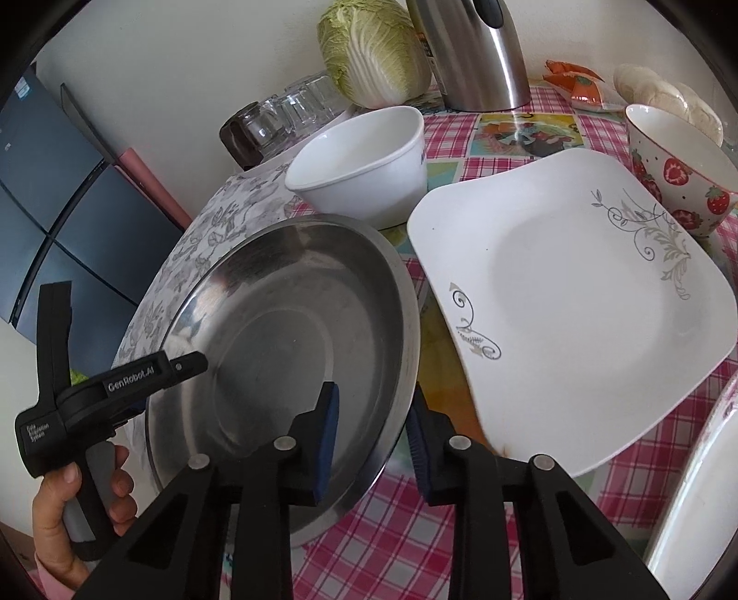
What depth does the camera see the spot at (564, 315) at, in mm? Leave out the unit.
117

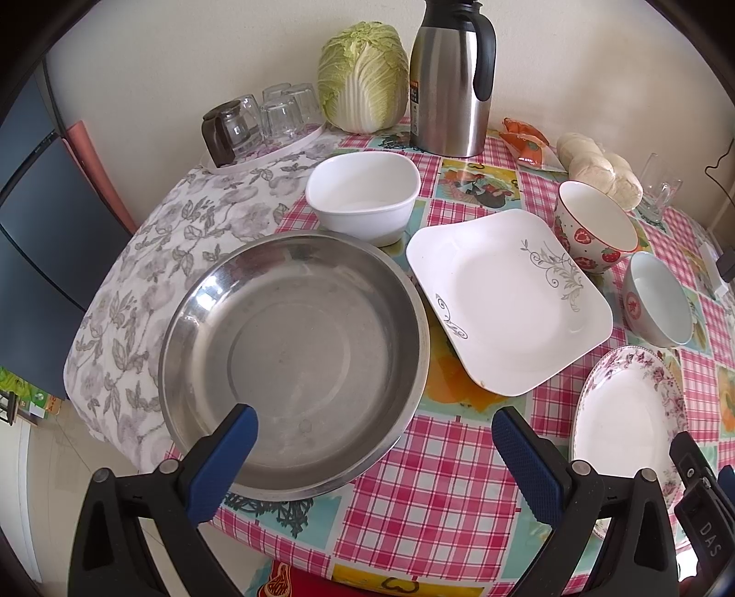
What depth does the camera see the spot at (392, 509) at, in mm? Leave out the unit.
164

